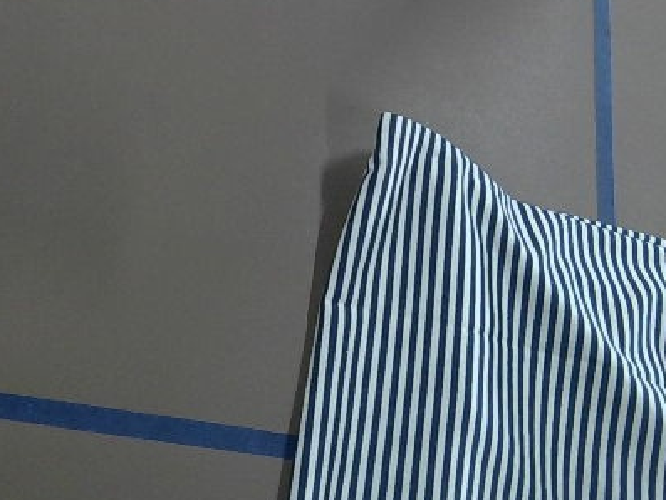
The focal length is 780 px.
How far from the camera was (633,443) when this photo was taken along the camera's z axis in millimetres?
367

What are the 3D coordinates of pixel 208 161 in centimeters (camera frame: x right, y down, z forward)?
(-5.7, -4.0, 35.2)

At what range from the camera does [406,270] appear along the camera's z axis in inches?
14.16

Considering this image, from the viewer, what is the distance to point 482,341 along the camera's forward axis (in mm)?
361

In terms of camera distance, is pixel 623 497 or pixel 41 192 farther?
pixel 623 497

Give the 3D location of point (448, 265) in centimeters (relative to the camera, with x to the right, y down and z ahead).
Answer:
(5.3, 0.7, 36.2)

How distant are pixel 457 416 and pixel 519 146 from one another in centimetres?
14.1

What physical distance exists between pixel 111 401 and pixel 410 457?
12.7 centimetres

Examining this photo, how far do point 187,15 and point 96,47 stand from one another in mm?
47

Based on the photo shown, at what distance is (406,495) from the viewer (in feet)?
1.106

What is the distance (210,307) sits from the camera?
33.6 centimetres

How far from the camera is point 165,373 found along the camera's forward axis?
32.4cm

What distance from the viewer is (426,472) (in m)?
0.341

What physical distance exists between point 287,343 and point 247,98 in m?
0.117

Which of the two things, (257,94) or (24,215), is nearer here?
(24,215)

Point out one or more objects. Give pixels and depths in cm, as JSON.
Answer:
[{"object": "shirt", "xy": [549, 406], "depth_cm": 36.5}]

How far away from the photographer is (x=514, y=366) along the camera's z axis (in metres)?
0.364

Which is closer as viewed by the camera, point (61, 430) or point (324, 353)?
point (61, 430)
